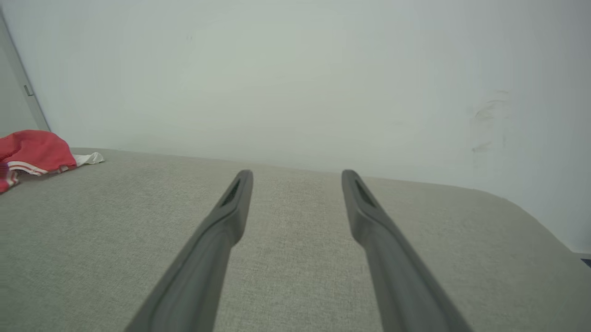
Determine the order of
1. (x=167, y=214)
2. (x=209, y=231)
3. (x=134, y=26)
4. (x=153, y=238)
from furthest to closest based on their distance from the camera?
1. (x=134, y=26)
2. (x=167, y=214)
3. (x=153, y=238)
4. (x=209, y=231)

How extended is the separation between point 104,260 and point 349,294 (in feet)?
0.853

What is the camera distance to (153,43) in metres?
0.588

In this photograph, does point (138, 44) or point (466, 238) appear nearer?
point (466, 238)

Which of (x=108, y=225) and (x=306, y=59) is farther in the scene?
(x=306, y=59)

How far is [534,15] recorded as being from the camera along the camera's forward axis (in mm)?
437

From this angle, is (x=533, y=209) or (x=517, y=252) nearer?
(x=517, y=252)

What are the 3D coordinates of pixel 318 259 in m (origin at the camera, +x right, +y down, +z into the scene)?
(0.026, 0.107, 0.248)

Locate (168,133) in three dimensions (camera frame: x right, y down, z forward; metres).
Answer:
(-0.395, -0.092, 0.701)

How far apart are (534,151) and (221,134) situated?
83.8 cm

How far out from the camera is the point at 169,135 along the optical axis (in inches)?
27.65

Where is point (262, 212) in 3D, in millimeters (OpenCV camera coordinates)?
(-45, 70, 317)

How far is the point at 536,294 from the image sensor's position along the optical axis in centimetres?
22.3

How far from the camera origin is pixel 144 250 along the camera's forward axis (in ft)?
0.821

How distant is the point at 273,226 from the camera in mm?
293

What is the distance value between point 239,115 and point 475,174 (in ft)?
2.176

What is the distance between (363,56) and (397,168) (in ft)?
1.009

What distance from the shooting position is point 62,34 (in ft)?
2.027

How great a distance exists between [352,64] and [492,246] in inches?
17.42

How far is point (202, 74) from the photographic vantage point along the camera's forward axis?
23.70 inches

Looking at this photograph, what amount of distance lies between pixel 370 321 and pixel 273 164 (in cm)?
52.2

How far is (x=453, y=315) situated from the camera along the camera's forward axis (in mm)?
51

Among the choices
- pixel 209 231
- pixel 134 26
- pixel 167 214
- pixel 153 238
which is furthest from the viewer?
pixel 134 26
